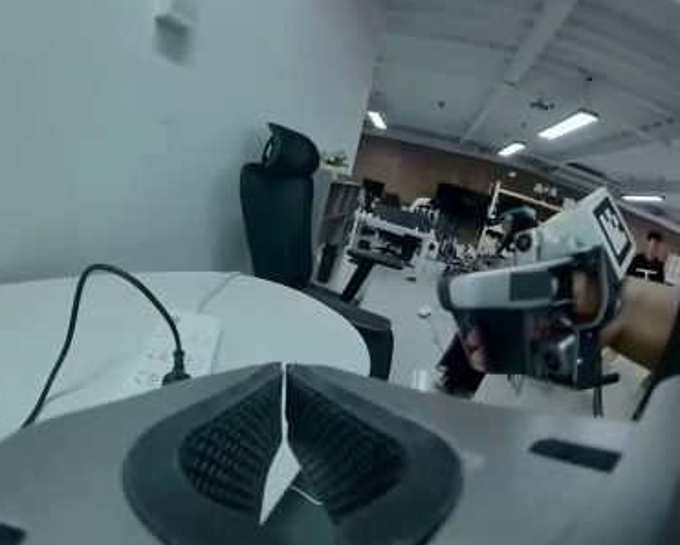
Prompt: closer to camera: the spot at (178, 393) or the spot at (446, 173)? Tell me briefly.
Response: The closer one is the spot at (178, 393).

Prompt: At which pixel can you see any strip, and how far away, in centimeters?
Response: (154, 358), 28.6 cm

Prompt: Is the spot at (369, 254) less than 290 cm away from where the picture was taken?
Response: yes

